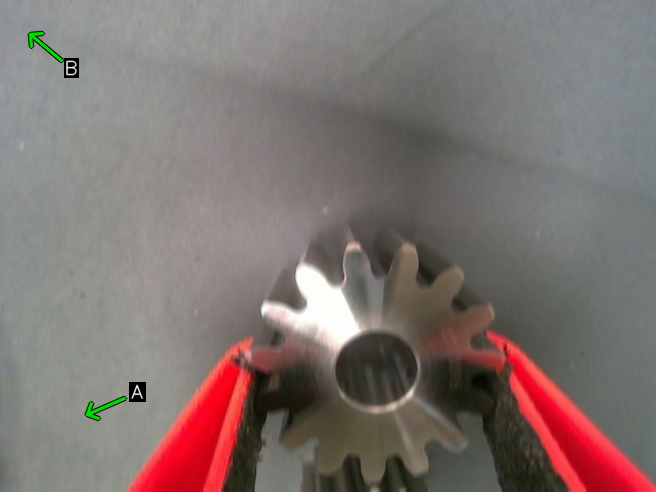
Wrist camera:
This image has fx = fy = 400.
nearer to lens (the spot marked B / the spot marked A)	The spot marked B
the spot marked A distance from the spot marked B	11 cm
